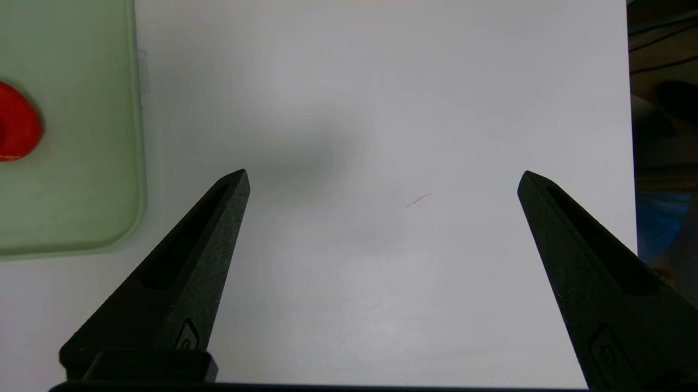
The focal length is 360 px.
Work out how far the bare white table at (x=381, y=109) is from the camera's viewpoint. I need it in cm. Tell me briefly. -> Maybe 28 centimetres.
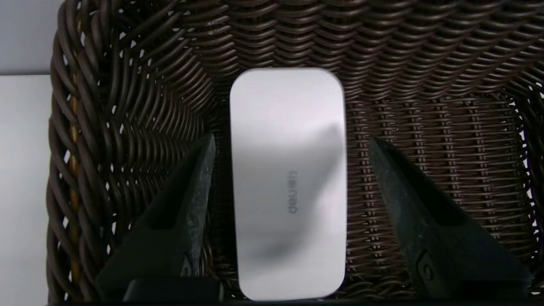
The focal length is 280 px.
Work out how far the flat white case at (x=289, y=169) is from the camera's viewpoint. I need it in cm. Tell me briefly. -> Maybe 15 centimetres.
